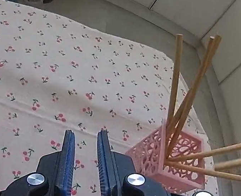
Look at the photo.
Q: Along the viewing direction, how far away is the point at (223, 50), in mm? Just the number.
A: 1112
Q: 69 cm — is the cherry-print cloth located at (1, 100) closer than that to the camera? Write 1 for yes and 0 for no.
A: 1
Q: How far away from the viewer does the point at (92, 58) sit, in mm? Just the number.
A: 414
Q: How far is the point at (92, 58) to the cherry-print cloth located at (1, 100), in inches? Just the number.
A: 7.7
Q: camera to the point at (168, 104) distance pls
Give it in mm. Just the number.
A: 452
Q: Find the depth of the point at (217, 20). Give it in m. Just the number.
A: 1.206
